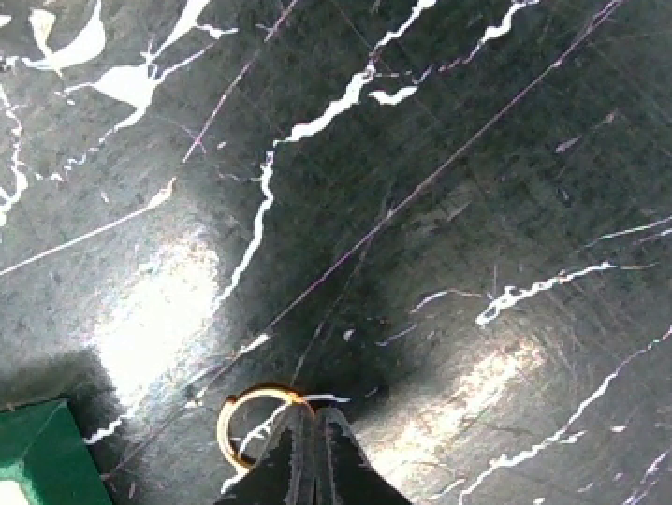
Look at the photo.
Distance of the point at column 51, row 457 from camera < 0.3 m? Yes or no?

yes

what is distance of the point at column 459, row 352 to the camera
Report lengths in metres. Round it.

0.15 m

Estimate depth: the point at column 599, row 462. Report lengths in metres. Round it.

0.15 m

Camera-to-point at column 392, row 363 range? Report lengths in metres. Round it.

0.15 m

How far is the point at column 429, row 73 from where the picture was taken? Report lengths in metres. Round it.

0.13 m

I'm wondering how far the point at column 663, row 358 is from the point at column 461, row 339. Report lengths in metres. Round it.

0.04 m

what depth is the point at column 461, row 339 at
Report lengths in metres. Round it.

0.14 m

